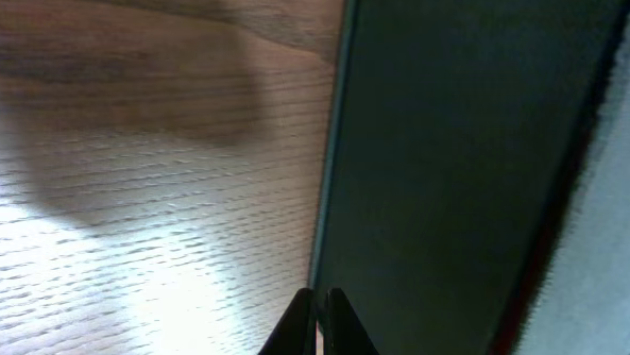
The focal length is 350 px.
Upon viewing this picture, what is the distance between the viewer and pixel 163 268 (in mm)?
121

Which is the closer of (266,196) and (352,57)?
(352,57)

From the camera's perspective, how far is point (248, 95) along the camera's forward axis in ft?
0.373

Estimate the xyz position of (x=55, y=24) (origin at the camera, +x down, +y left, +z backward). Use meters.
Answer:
(-0.037, 0.063, -0.084)

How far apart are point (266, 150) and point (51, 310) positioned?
8.5cm

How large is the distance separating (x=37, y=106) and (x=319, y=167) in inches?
3.53

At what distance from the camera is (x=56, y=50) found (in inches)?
3.38

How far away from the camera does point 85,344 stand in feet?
0.381

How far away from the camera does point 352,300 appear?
0.399ft

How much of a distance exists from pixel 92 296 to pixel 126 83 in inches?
2.74

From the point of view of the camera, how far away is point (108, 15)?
0.290 ft

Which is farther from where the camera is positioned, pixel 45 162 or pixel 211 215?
pixel 211 215

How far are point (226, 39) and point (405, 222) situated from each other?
0.075 meters

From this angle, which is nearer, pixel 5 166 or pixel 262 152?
pixel 5 166

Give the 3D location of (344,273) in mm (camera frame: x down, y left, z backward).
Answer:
(35, -11, -124)

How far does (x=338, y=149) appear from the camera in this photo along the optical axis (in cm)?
12.1

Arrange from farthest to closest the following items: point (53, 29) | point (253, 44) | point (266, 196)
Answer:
point (266, 196) → point (253, 44) → point (53, 29)

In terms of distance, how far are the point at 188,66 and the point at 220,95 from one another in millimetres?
12

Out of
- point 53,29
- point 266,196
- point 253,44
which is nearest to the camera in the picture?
point 53,29

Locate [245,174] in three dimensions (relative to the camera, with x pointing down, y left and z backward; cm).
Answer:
(-0.1, 2.5, -12.4)

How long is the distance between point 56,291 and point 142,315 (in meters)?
0.029

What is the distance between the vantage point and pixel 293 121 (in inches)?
4.95

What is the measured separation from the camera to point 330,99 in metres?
0.130
